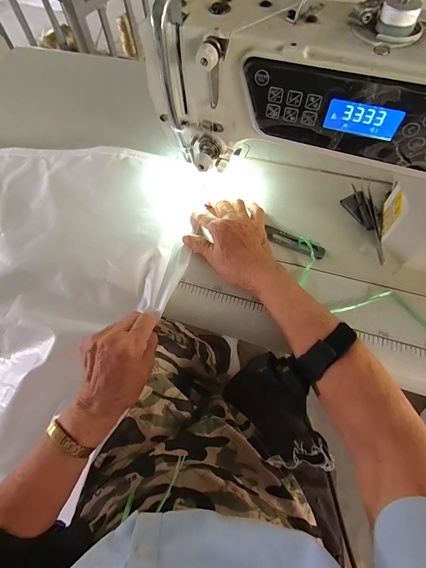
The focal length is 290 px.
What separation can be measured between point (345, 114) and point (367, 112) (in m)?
0.016

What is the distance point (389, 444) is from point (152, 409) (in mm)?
339

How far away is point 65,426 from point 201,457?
0.211 meters

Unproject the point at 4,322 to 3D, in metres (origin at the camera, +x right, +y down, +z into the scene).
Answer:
(-0.252, 0.047, 0.350)

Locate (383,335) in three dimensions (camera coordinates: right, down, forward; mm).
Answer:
(195, 58, 332)

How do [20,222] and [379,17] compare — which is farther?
[20,222]

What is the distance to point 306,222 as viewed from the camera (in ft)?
1.337

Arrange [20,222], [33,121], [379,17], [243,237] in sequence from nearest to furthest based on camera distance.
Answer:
1. [379,17]
2. [243,237]
3. [20,222]
4. [33,121]

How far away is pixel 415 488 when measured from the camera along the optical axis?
21.5 centimetres

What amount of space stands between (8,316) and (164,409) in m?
0.268

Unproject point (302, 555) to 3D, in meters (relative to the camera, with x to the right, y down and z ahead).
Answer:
(0.062, 0.189, 0.202)

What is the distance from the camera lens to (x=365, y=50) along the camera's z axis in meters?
0.213

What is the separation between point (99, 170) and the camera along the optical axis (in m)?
0.423

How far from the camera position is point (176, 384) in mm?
549

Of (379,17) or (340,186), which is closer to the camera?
(379,17)

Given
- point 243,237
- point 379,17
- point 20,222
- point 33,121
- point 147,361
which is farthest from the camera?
point 33,121

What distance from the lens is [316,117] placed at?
24.5cm

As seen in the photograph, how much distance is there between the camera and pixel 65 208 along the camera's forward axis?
395 mm

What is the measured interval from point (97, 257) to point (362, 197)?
36.9 cm

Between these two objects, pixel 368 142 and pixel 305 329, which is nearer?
pixel 368 142

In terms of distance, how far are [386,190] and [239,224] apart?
23.1 cm

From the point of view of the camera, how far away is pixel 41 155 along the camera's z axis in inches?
17.75

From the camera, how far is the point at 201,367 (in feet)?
1.918
